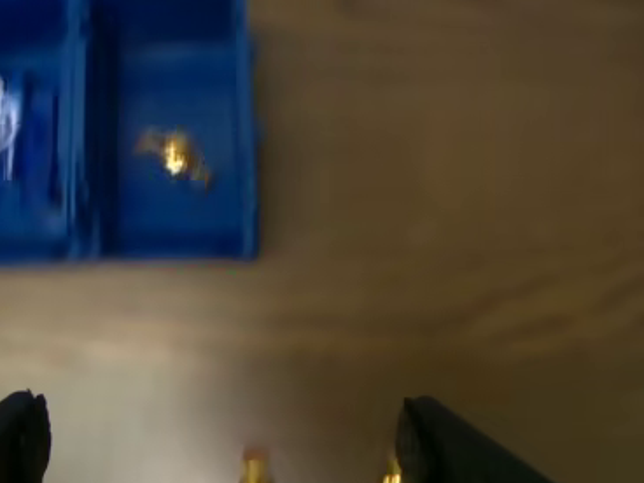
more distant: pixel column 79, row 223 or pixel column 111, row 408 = Pixel column 111, row 408.
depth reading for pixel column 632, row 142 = 0.441 metres.
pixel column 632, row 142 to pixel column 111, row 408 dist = 0.400 metres.
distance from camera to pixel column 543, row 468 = 0.379 metres.
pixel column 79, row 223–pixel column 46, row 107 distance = 0.106 metres.
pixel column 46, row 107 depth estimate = 0.347 metres.
